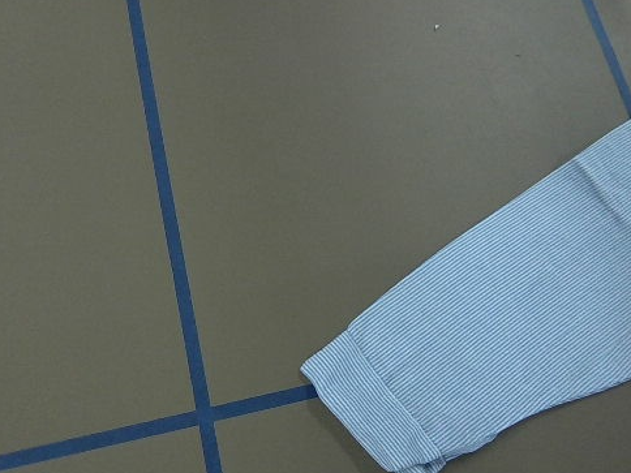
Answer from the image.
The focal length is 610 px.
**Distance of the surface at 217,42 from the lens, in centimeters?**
Approximately 50.4cm.

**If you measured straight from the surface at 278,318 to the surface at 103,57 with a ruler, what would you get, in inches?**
It's about 9.9in.

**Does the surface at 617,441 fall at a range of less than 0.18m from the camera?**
no

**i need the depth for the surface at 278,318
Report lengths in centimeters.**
43.7cm.

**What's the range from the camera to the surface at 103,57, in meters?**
The surface at 103,57 sits about 0.488m away.

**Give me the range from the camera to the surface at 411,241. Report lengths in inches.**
Its depth is about 18.4in.

